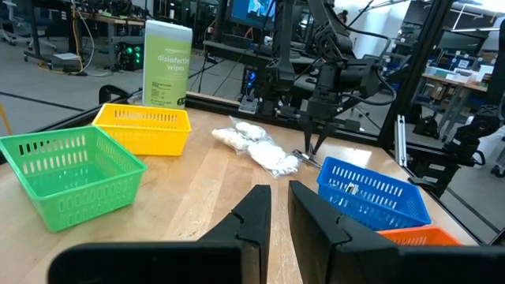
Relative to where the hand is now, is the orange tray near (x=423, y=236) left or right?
right
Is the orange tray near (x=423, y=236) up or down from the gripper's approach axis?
down
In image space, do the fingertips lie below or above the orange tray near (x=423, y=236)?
above
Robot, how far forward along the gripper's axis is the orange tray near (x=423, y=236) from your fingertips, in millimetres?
163
